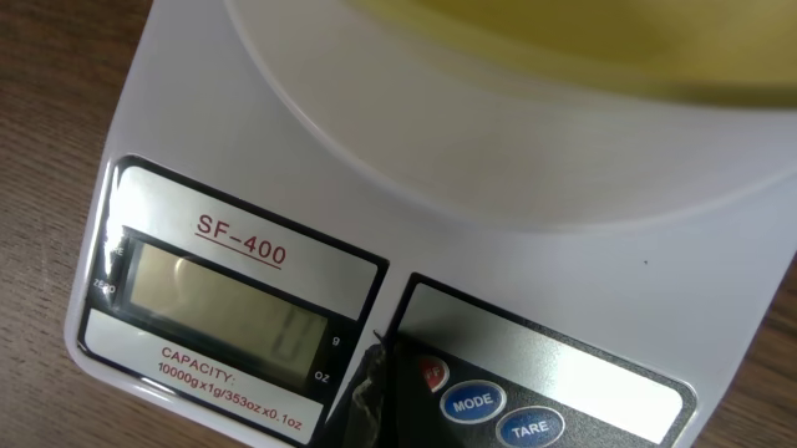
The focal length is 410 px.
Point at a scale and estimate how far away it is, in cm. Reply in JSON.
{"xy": [574, 334], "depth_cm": 8.9}
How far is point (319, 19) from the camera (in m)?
0.075
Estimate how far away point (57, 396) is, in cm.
12.4
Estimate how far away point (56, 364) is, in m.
0.123
